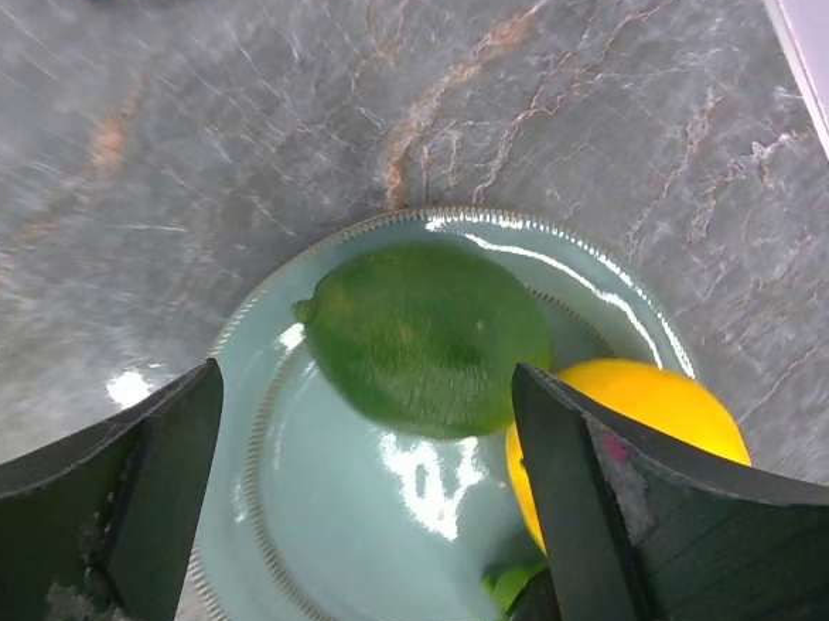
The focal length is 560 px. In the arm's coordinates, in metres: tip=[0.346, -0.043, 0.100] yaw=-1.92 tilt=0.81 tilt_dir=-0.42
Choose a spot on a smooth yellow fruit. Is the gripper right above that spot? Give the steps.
Smooth yellow fruit: pixel (654, 401)
Where the gripper would land: (363, 368)
Gap right in the image ≈ 0.091 m
Gap up in the image ≈ -0.013 m
Image right, in the arm's axes = (cos(yaw), sin(yaw)) = (cos(-1.92), sin(-1.92)) = (-0.342, -0.940)
Image up, in the arm's axes = (-sin(yaw), cos(yaw)) = (0.940, -0.342)
Move = gap right × image right + gap up × image up = 0.091 × (-0.342, -0.940) + (-0.013) × (0.940, -0.342) = (-0.043, -0.081) m
New position = tip + move = (0.346, -0.043) + (-0.043, -0.081) = (0.303, -0.124) m
Length of the move = √((-0.043)² + (-0.081)²) = 0.092 m
Lined up (within 0.02 m)? 0.092 ≥ 0.02, so no
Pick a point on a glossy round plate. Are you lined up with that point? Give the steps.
Glossy round plate: pixel (327, 519)
Where the gripper would land: (363, 368)
Gap right in the image ≈ -0.013 m
Gap up in the image ≈ -0.075 m
Image right, in the arm's axes = (cos(yaw), sin(yaw)) = (cos(-1.92), sin(-1.92)) = (-0.342, -0.940)
Image up, in the arm's axes = (-sin(yaw), cos(yaw)) = (0.940, -0.342)
Move = gap right × image right + gap up × image up = -0.013 × (-0.342, -0.940) + (-0.075) × (0.940, -0.342) = (-0.066, 0.038) m
New position = tip + move = (0.346, -0.043) + (-0.066, 0.038) = (0.280, -0.005) m
Length of the move = √((-0.066)² + 0.038²) = 0.076 m
Lined up (within 0.02 m)? 0.076 ≥ 0.02, so no
